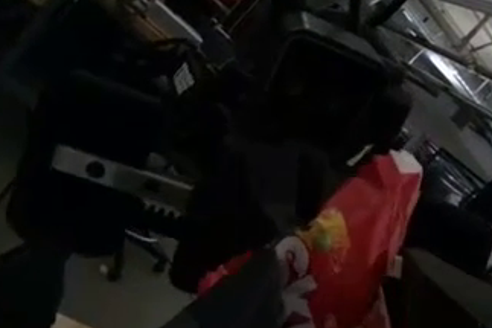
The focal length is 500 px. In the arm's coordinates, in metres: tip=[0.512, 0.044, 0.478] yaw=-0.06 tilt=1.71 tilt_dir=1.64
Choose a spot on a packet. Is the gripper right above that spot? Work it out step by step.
Packet: at (332, 321)
Where the gripper would land: (344, 273)
Error right in the picture: about 0.003 m
Error up in the picture: about -0.009 m
Picture right, in the arm's axes = (cos(yaw), sin(yaw)) = (cos(-0.06), sin(-0.06)) = (0.998, -0.060)
Picture up, in the arm's axes = (-sin(yaw), cos(yaw)) = (0.060, 0.998)
Move = error right * picture right + error up * picture up = 0.003 * (0.998, -0.060) + (-0.009) * (0.060, 0.998) = (0.002, -0.009) m
Goal = tip + move = (0.512, 0.044) + (0.002, -0.009) = (0.514, 0.035) m
Distance to move = sqrt(0.002^2 + (-0.009)^2) = 0.009 m
Lined up (within 0.02 m)? 0.009 < 0.02, so yes
